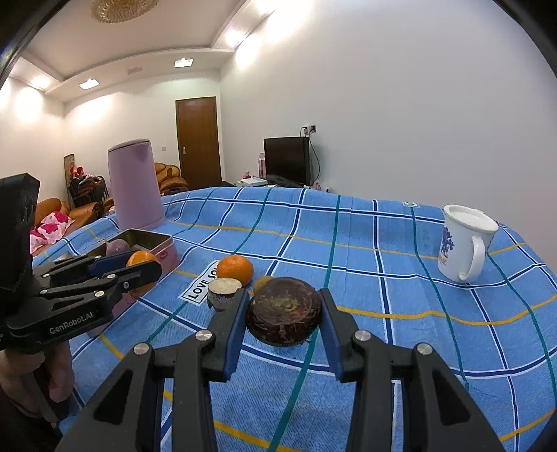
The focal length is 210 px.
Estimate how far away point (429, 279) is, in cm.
24.6
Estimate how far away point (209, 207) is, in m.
0.486
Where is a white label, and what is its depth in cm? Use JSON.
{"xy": [202, 287], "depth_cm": 26.5}
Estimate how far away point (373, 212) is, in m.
0.378
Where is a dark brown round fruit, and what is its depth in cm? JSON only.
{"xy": [284, 315], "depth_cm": 9.8}
